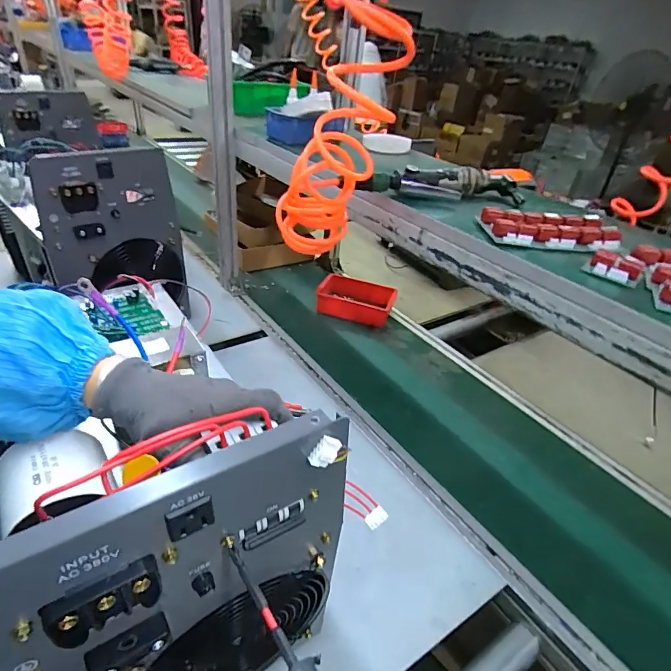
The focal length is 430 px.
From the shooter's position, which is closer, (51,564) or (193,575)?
(51,564)

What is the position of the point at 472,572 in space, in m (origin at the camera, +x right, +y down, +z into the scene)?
(0.195, 0.339, 0.587)

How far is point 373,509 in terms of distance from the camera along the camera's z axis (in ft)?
1.306

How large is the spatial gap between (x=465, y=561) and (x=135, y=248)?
0.825 m

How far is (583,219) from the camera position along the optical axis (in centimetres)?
57.9

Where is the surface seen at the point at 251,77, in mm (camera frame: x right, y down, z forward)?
(-197, -593, 1054)

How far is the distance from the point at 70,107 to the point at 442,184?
1138mm

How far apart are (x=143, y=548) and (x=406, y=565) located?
1.529 ft

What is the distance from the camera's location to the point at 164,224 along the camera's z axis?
88.0 centimetres

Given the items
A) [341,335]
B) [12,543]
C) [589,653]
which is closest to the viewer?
[12,543]

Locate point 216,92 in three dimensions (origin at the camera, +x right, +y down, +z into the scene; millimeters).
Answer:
(-256, -513, 959)

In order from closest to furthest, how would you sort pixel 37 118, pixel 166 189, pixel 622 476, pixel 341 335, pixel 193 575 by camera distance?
pixel 193 575 → pixel 622 476 → pixel 166 189 → pixel 341 335 → pixel 37 118

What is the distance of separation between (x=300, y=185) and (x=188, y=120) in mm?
724

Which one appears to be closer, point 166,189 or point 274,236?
point 166,189

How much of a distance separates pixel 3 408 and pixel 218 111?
914 millimetres

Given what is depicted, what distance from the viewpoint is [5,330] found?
279mm

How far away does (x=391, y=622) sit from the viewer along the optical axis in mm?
516

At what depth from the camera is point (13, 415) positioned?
28.2 cm

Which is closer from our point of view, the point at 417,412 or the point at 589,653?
the point at 589,653

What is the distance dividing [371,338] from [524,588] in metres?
0.614

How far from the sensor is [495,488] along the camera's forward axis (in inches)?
28.64

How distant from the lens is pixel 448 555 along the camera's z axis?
604mm

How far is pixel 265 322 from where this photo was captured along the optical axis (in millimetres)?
1059
